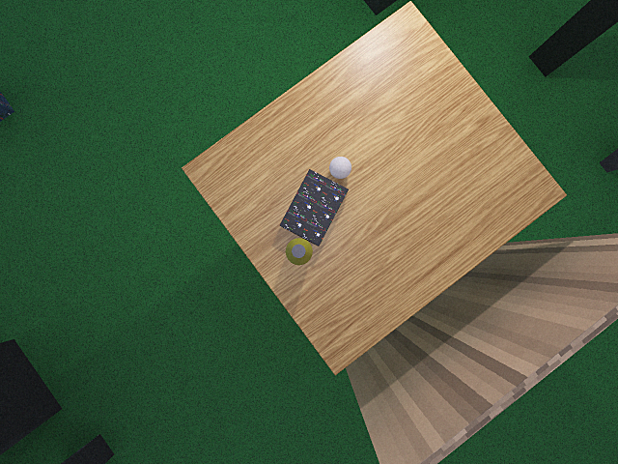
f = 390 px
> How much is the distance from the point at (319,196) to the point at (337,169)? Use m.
0.082 m
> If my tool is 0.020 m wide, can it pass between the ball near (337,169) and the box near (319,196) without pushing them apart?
No
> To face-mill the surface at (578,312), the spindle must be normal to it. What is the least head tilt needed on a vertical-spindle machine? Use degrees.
90°
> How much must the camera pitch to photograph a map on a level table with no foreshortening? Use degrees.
4°
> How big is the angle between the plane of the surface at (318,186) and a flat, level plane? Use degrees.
0°
